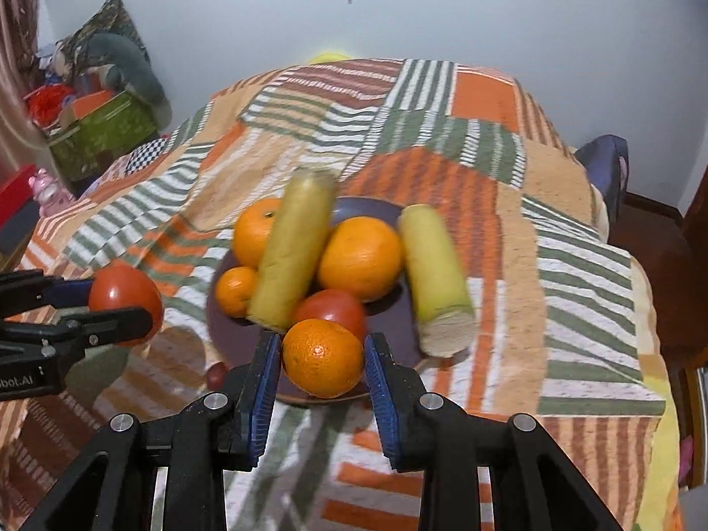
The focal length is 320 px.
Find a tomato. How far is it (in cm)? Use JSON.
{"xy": [338, 306], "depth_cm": 18.1}
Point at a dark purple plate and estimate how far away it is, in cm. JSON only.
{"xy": [233, 338], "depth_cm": 22.0}
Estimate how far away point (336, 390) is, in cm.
11.4
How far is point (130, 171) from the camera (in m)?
0.816
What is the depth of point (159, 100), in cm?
129.6
